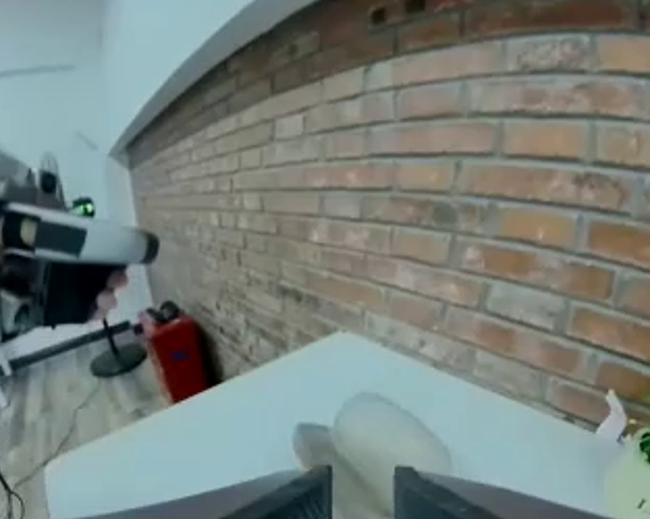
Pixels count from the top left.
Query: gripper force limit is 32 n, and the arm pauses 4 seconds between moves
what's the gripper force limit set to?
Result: 32 n
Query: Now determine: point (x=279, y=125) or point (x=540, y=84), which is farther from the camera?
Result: Point (x=279, y=125).
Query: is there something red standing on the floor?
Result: yes, there is
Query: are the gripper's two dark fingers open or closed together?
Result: open, with a gap between them
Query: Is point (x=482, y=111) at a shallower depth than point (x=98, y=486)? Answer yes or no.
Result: No.
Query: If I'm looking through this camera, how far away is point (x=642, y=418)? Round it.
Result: 10 in.
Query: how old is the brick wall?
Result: can't tell the wall's age from a photo.
